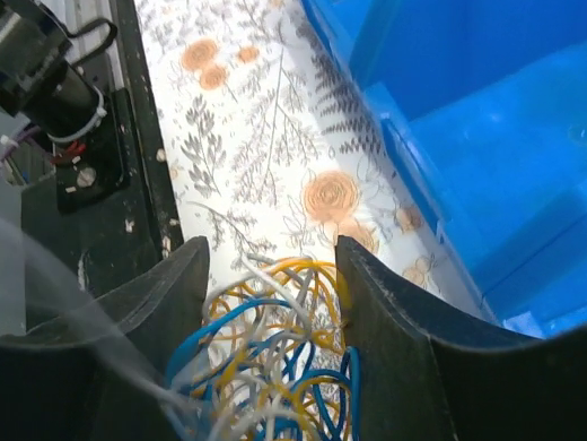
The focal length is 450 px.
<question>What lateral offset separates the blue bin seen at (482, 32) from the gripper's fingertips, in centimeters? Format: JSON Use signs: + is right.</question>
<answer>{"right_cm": 12.6}</answer>
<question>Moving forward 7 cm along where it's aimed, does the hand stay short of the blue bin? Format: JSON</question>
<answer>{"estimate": true}</answer>
